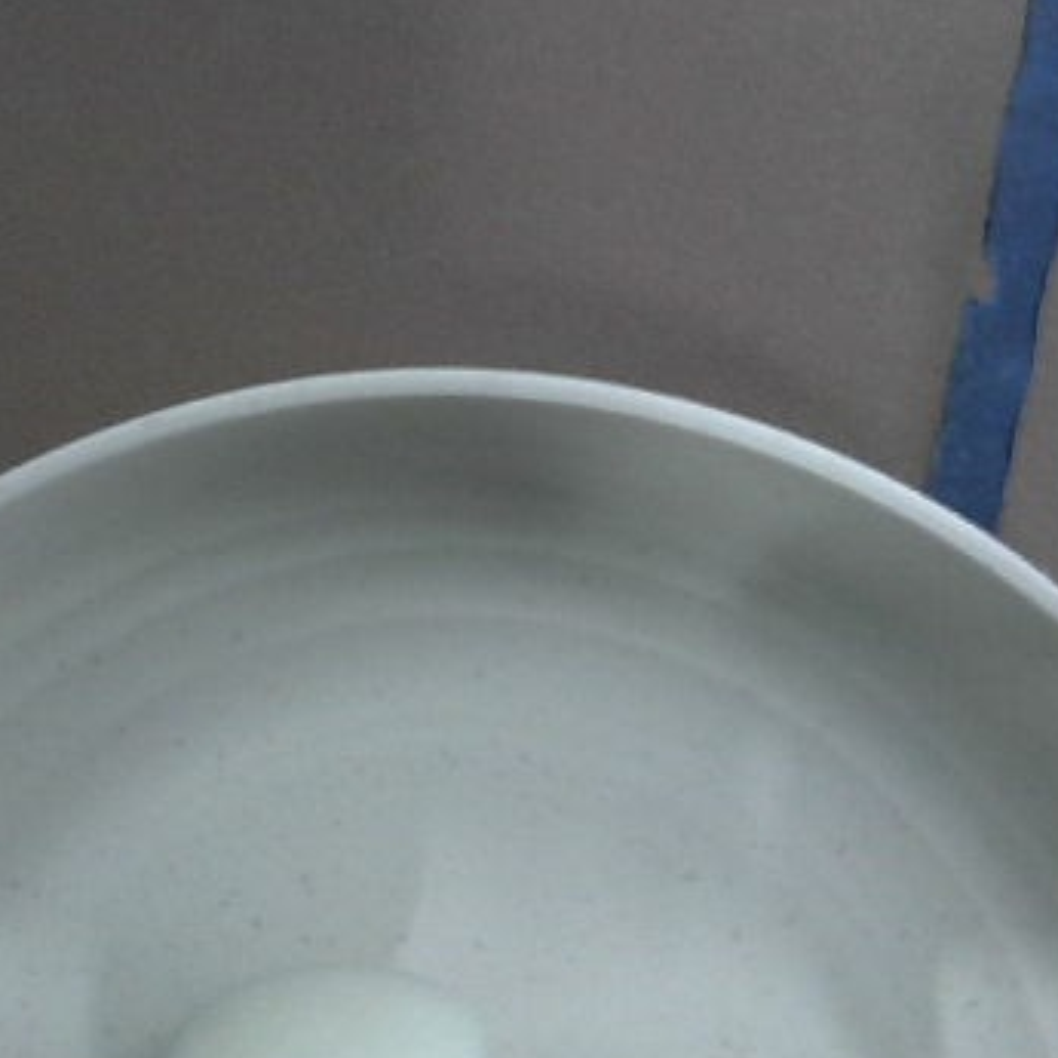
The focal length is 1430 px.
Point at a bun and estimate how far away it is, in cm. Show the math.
Pixel: (314, 1041)
Edge pixels: (185, 1027), (486, 1027)
Apparent size = 486 − 185 = 301 px
Actual size ≈ 3.5 cm
Distance = focal length × actual size / apparent size = 1430 × 3.5 / 301 = 16.6 cm
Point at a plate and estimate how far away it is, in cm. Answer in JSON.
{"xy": [452, 636], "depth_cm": 16.9}
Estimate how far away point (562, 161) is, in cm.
17.7
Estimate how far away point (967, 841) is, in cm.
16.4
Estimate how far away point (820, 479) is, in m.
0.151
